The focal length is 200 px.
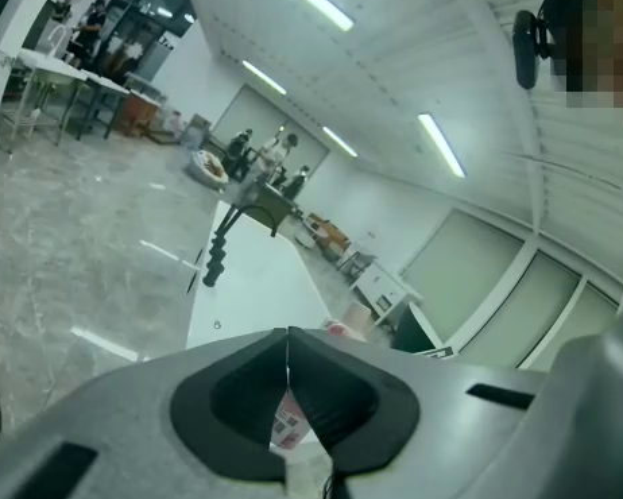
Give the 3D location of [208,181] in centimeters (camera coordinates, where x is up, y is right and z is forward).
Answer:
(121.5, -183.6, 321.5)

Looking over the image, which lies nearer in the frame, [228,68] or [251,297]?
[251,297]

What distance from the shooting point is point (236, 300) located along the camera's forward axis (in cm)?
139.0

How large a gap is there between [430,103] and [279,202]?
2456mm

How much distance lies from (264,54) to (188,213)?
4.104 m

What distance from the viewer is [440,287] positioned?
345.2cm

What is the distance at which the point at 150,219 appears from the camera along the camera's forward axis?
4.875 ft

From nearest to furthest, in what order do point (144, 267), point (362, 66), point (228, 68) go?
1. point (144, 267)
2. point (362, 66)
3. point (228, 68)

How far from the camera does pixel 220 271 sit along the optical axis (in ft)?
2.193

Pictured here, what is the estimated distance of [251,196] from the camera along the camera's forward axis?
271.8cm

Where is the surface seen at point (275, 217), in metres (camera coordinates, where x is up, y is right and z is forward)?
(0.424, -0.474, 2.671)

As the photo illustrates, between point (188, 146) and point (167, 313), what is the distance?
18.002 ft

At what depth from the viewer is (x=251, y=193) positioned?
2.783m

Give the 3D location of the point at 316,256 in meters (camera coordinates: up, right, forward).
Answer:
(-0.169, 0.110, 4.603)

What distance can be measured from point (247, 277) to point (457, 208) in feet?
13.721

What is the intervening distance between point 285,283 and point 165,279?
86.1 cm

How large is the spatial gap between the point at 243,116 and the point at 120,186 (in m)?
4.907

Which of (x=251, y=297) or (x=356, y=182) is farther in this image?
(x=356, y=182)

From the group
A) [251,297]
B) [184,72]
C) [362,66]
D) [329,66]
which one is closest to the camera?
[251,297]

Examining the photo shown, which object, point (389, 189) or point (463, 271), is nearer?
point (463, 271)

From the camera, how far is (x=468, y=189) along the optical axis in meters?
3.295

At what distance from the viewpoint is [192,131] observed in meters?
4.505

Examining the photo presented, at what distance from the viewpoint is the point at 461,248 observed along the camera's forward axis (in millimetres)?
3416
